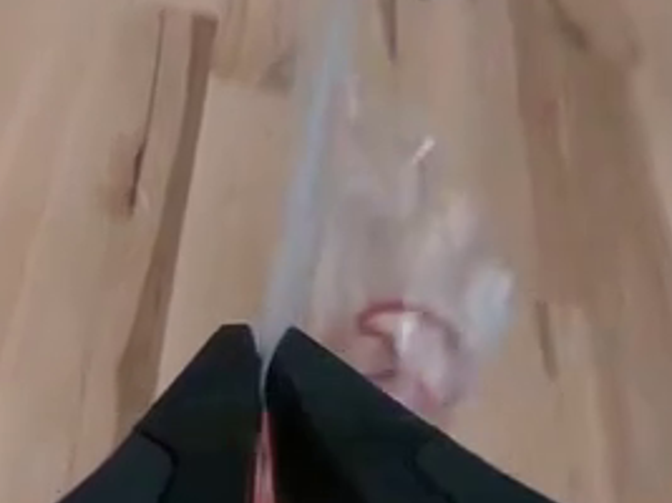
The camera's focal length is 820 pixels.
camera proximity the surface at (290, 202) vs the surface at (44, 240): The surface at (44, 240).
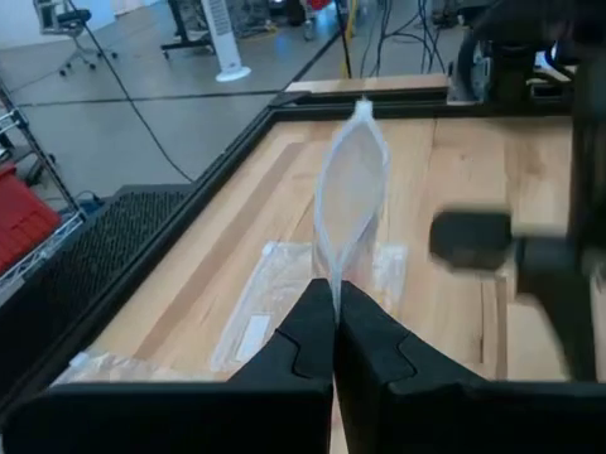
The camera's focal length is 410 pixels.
camera proximity the surface at (193, 116) vs the surface at (379, 331): The surface at (379, 331).
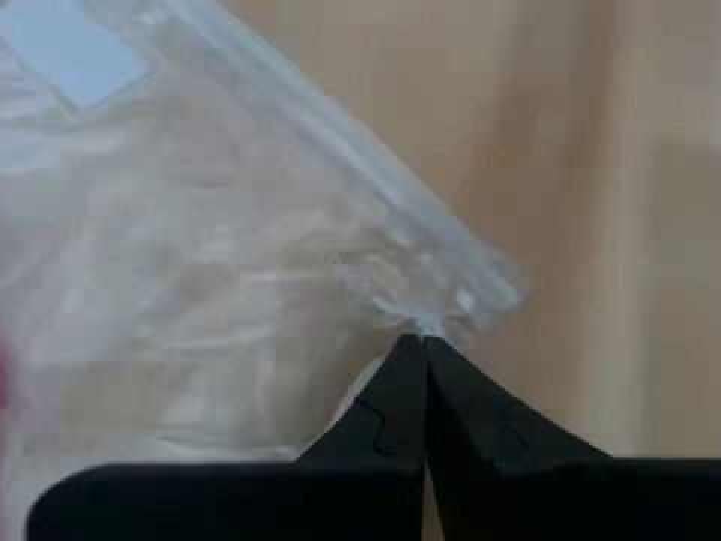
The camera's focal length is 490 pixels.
camera proximity the surface at (484, 466) vs the surface at (162, 445): The surface at (484, 466).
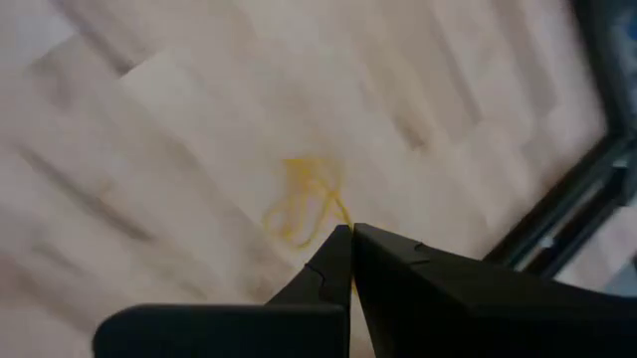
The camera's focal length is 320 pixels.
camera proximity the surface at (197, 293) vs the surface at (621, 230): The surface at (197, 293).
